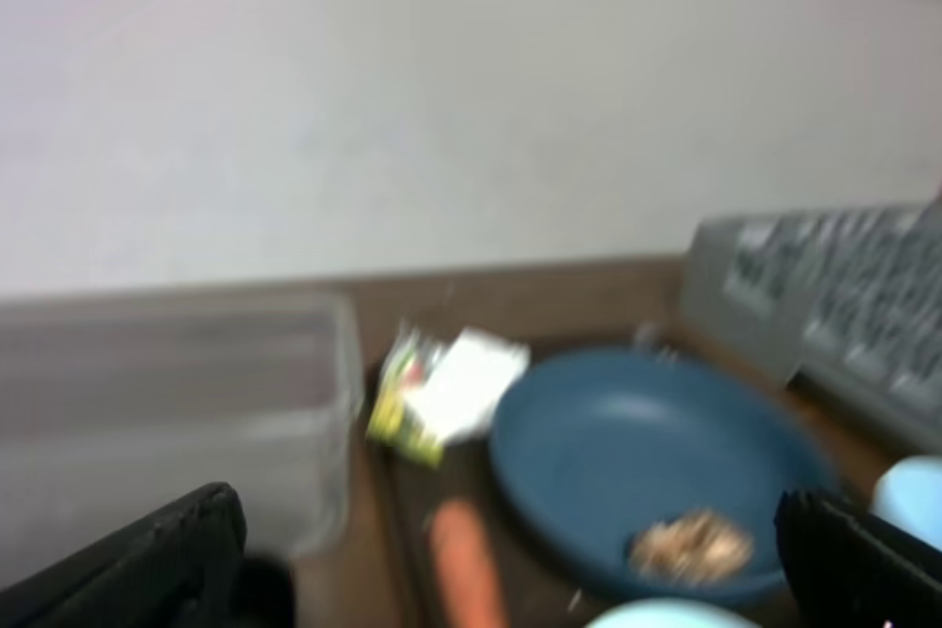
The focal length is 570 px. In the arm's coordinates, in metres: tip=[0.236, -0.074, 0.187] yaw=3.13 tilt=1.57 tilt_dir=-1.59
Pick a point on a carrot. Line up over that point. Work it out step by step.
Carrot: pixel (470, 595)
Where the gripper would land: below the image
Gap right in the image ≈ -0.003 m
Gap up in the image ≈ 0.110 m
Image right, in the arm's axes = (cos(yaw), sin(yaw)) = (cos(3.13), sin(3.13)) = (-1.000, 0.012)
Image up, in the arm's axes = (-sin(yaw), cos(yaw)) = (-0.012, -1.000)
Move = gap right * image right + gap up * image up = -0.003 * (-1.000, 0.012) + 0.110 * (-0.012, -1.000) = (0.002, -0.110) m
Goal = tip + move = (0.236, -0.074) + (0.002, -0.110) = (0.238, -0.184) m
Length of the move = sqrt(0.002^2 + (-0.110)^2) = 0.110 m
Already lined up (within 0.02 m)? 0.110 >= 0.02, so no
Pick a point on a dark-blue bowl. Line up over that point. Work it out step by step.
Dark-blue bowl: pixel (637, 438)
Where the gripper would land: below the image
Gap right in the image ≈ 0.110 m
Gap up in the image ≈ 0.260 m
Image right, in the arm's axes = (cos(yaw), sin(yaw)) = (cos(3.13), sin(3.13)) = (-1.000, 0.012)
Image up, in the arm's axes = (-sin(yaw), cos(yaw)) = (-0.012, -1.000)
Move = gap right * image right + gap up * image up = 0.110 * (-1.000, 0.012) + 0.260 * (-0.012, -1.000) = (-0.113, -0.259) m
Goal = tip + move = (0.236, -0.074) + (-0.113, -0.259) = (0.123, -0.333) m
Length of the move = sqrt((-0.113)^2 + (-0.259)^2) = 0.283 m
Already lined up (within 0.02 m)? 0.283 >= 0.02, so no
